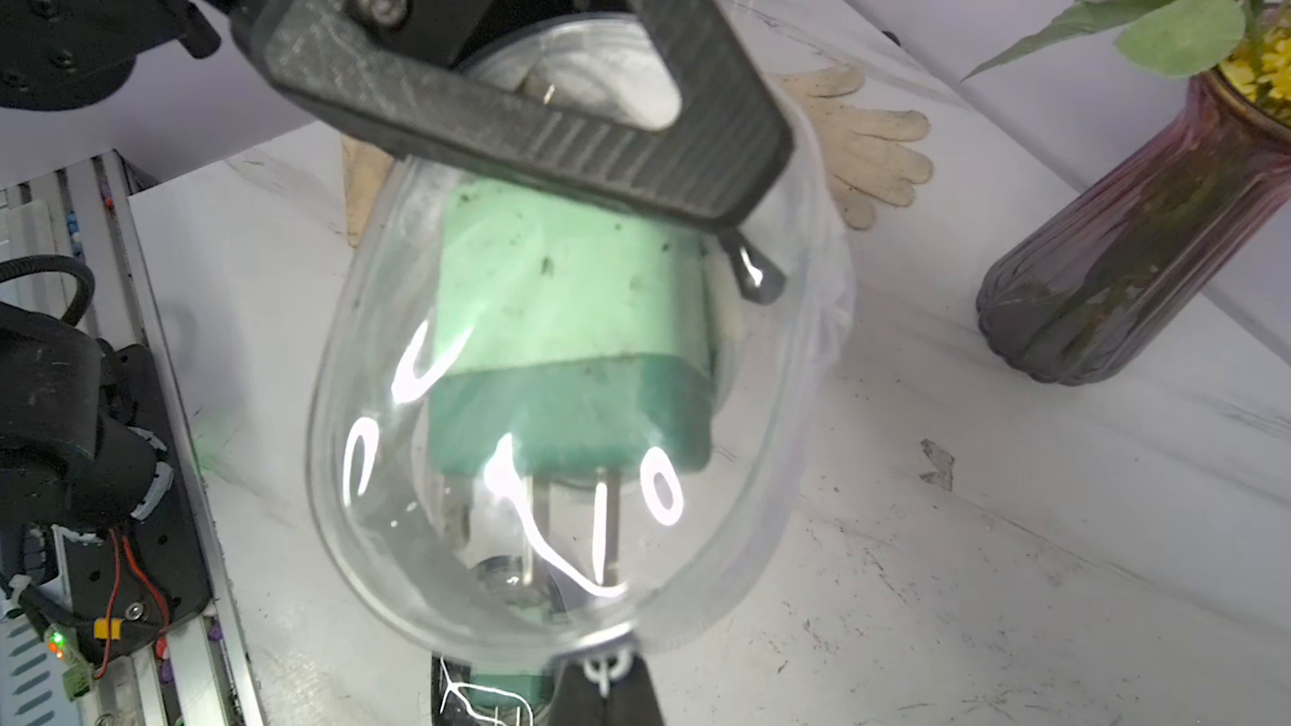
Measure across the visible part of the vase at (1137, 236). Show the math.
Real size ≈ 20.2 cm
Edge pixels: (992, 348), (1285, 124)
Size in the image = √((1285 − 992)² + (348 − 124)²) = 369 px
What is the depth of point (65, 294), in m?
0.48
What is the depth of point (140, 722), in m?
0.35
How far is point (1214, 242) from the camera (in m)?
0.33
